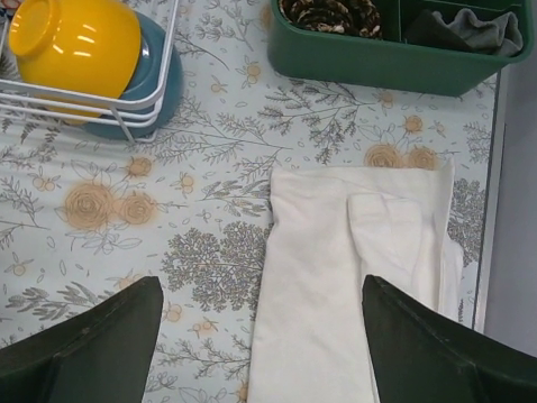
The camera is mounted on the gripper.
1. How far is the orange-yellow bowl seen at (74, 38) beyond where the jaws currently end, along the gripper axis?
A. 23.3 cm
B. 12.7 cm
A
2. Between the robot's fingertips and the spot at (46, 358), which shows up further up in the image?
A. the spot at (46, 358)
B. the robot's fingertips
B
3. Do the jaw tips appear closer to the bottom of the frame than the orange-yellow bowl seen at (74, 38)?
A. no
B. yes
B
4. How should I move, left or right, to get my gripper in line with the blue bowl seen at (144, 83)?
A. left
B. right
A
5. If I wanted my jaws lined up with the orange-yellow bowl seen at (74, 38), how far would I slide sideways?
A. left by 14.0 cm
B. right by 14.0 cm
A
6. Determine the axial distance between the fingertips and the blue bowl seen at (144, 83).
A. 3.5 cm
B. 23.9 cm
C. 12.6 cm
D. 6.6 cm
B
